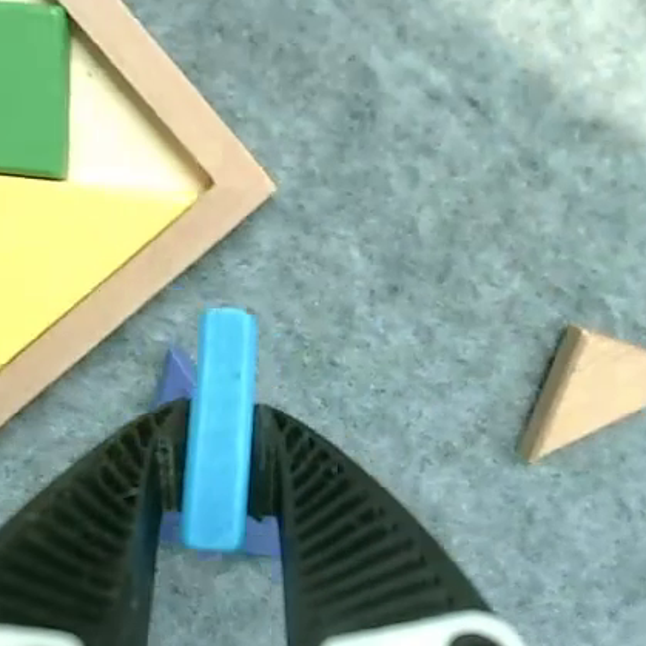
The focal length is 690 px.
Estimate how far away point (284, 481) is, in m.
0.105
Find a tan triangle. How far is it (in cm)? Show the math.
Pixel: (598, 386)
Edges: (570, 326), (617, 422)
Apparent span = sqrt((617 - 570)^2 + (422 - 326)^2) = 107 px
Real span: about 2.5 cm
Distance = focal length * real span / apparent span = 690 * 2.5 / 107 = 16.1 cm
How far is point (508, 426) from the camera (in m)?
0.176
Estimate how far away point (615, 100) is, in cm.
16.0
